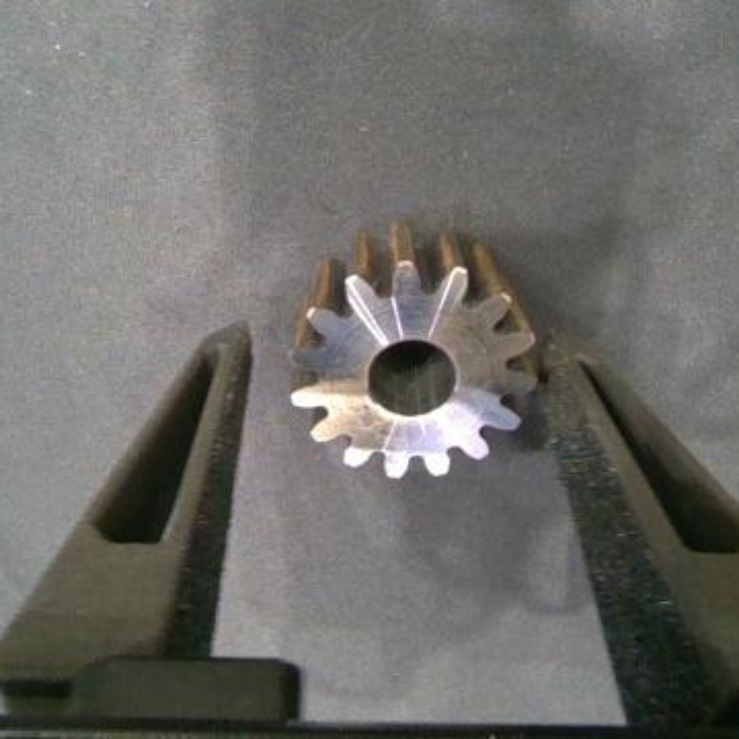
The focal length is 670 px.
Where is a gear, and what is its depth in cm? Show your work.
Position in the image: (409, 368)
Edges: (343, 434), (485, 298)
Size in pixels = √((485 - 343)² + (434 - 298)²) = 197 px
Physical size ≈ 3.4 cm
Depth = focal length × physical size / size in pixels = 670 × 3.4 / 197 = 11.6 cm
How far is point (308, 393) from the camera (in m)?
0.115
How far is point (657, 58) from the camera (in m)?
0.115
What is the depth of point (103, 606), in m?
0.069
